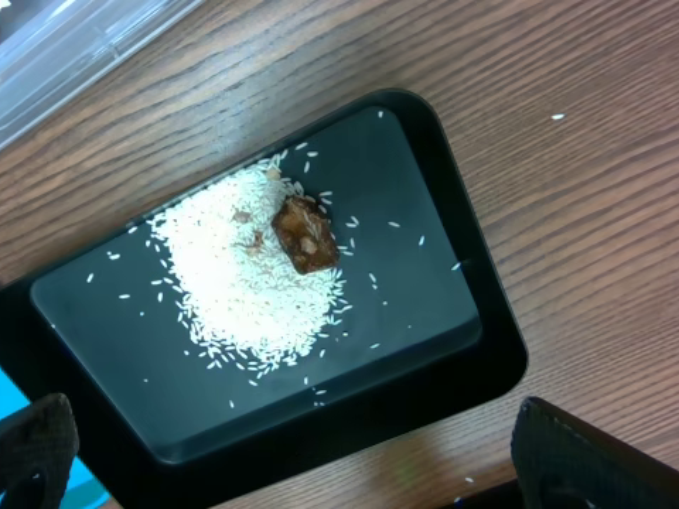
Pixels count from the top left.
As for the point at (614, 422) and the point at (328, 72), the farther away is the point at (614, 422).
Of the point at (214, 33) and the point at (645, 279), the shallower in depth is the point at (214, 33).
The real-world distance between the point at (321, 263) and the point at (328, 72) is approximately 10.2 cm.
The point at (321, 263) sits 25.0 cm from the camera.
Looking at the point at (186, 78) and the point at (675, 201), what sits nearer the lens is the point at (186, 78).
